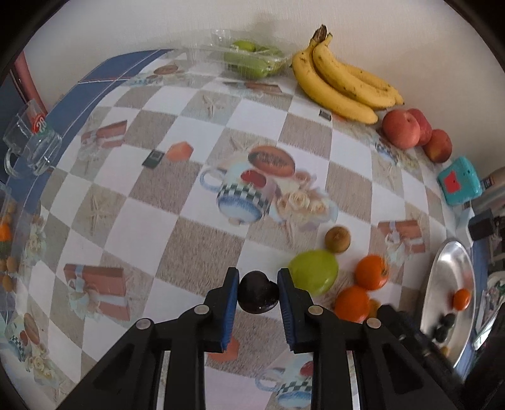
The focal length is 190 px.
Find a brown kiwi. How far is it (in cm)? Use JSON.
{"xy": [338, 239], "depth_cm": 16.4}
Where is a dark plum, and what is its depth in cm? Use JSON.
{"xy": [258, 292], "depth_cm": 11.3}
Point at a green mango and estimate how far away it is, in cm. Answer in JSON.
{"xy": [314, 276], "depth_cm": 13.9}
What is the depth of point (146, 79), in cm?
23.9
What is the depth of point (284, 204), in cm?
19.1
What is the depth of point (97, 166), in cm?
17.7
